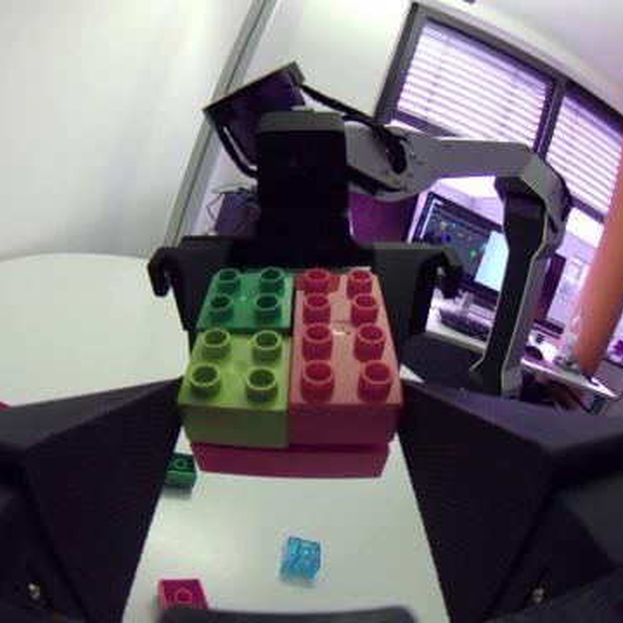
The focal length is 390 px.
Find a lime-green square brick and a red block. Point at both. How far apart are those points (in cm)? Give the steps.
Lime-green square brick: at (231, 404), depth ≈ 10.7 cm
Red block: at (346, 390), depth ≈ 10.8 cm
Offset in the image plane ≈ 3.3 cm
Depth offset = 10.8 − 10.7 = 0.1 cm
Distance = √(offset in the image plane² + depth offset²) = √(3.3² + 0.1²) = 3.3 cm
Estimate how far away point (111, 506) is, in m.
0.069
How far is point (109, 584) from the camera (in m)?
0.062
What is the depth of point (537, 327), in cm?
219.5
